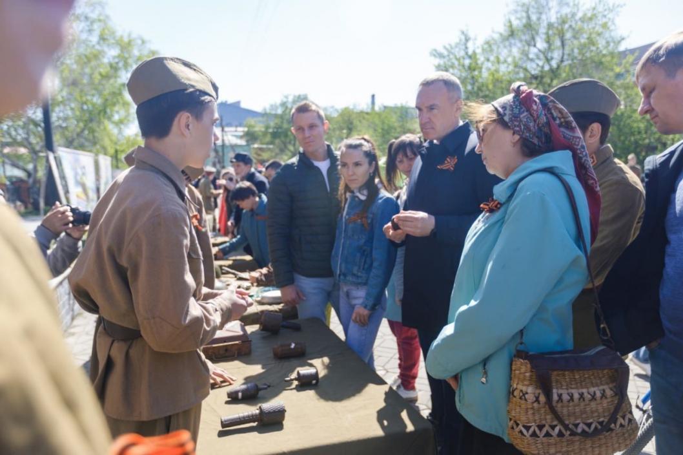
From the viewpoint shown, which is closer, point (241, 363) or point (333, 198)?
point (241, 363)

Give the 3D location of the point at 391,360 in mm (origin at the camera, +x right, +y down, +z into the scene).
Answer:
(533, 1414, 4828)

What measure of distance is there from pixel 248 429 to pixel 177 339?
624 millimetres

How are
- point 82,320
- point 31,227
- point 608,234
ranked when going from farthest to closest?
1. point 31,227
2. point 82,320
3. point 608,234

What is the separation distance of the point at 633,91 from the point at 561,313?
2636 centimetres

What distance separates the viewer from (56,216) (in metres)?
3.00

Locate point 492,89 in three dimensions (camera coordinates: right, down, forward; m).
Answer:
(8.36, -7.64, 25.12)

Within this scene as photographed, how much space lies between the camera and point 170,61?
174cm

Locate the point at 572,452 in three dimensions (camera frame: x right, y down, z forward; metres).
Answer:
(0.72, 0.70, 1.41)

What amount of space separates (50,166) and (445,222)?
586 cm

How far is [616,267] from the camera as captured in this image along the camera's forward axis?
6.20ft

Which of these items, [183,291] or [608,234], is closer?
[183,291]

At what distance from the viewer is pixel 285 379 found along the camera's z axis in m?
2.33

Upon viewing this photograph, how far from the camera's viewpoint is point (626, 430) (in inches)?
57.1

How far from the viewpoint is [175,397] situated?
62.7 inches

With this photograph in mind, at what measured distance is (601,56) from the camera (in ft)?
77.1

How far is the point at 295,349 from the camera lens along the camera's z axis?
103 inches

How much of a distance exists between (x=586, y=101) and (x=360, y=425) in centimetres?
193

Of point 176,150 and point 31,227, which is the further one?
point 31,227

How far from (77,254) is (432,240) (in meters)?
2.52

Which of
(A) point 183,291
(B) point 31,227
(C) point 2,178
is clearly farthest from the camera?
(C) point 2,178

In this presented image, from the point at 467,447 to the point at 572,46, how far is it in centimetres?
2710

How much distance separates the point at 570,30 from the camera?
78.8 ft
